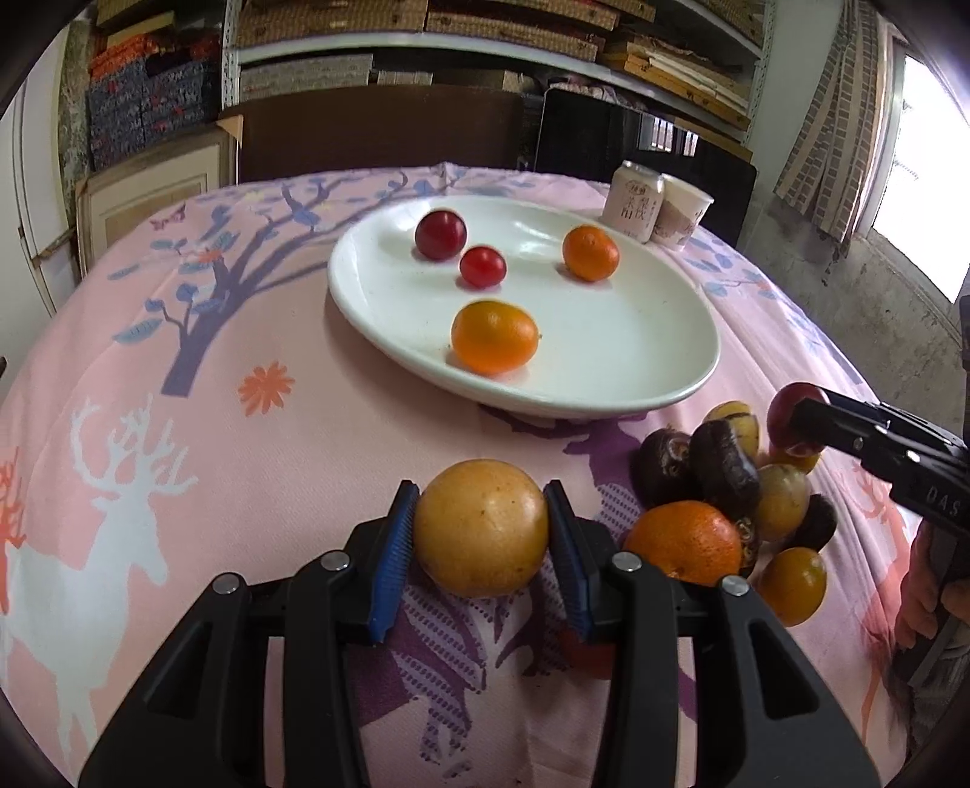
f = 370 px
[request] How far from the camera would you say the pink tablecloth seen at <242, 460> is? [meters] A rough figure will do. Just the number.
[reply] 0.14
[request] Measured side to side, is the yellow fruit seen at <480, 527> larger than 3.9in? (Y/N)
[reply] N
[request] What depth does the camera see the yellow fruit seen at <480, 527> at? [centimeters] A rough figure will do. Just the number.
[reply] 10
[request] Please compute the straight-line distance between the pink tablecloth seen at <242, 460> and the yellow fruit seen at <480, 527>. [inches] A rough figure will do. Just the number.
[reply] 4
